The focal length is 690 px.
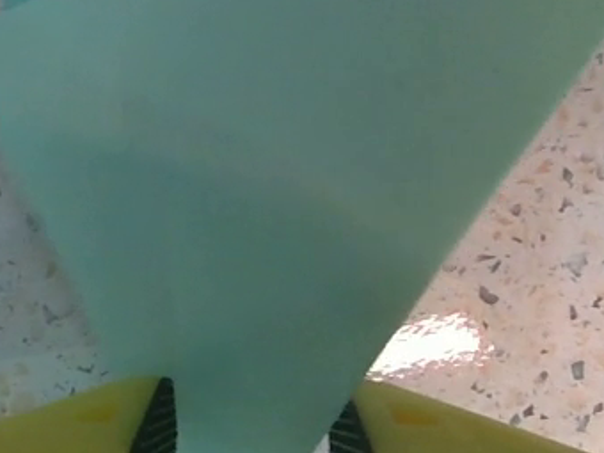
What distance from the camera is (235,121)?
101mm

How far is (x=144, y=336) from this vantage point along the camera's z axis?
0.342ft

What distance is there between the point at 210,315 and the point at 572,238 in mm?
64

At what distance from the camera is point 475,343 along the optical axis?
4.79 inches

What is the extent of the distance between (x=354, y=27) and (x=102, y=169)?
0.143 ft

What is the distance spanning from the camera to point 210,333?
10.5cm

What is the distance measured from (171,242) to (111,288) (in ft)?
0.04

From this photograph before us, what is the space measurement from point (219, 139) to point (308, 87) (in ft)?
0.05

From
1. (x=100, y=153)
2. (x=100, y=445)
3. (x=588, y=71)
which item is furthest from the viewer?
(x=588, y=71)

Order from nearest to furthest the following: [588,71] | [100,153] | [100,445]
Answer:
1. [100,445]
2. [100,153]
3. [588,71]

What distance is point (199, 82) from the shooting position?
0.10 metres

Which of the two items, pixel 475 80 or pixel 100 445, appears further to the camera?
pixel 475 80

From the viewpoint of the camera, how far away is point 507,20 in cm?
11.1

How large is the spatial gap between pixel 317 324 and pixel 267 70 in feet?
0.13

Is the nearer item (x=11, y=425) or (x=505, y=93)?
(x=11, y=425)

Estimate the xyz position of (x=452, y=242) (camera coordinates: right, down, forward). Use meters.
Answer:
(0.024, 0.002, 0.117)

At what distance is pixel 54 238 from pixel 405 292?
0.184ft

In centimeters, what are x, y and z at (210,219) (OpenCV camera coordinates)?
(-1.4, -0.1, 10.3)

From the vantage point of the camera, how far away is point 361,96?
4.16 inches

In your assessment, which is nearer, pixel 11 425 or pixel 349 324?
pixel 11 425

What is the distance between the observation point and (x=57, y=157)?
98mm

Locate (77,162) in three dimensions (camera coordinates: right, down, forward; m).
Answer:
(-0.033, -0.009, 0.098)

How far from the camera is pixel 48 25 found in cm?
9.4
